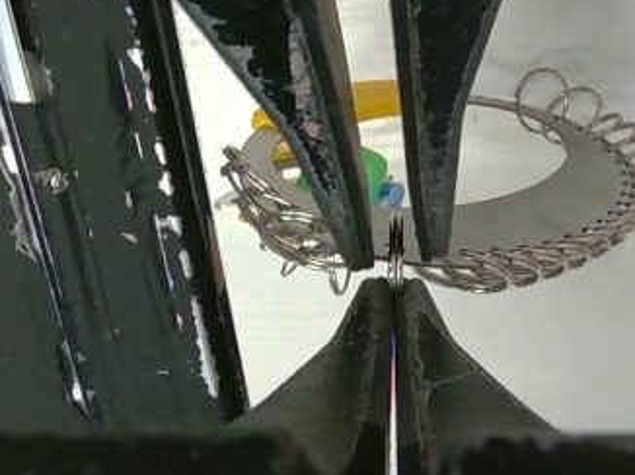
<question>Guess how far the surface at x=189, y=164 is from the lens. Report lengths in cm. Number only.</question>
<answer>29.9</answer>
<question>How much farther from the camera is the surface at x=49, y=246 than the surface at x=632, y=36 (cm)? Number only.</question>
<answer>7.9</answer>
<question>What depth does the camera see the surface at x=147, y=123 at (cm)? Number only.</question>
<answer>29.5</answer>
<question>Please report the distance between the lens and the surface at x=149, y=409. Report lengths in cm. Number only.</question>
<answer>34.2</answer>
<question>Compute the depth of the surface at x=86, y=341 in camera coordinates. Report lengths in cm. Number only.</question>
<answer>33.6</answer>
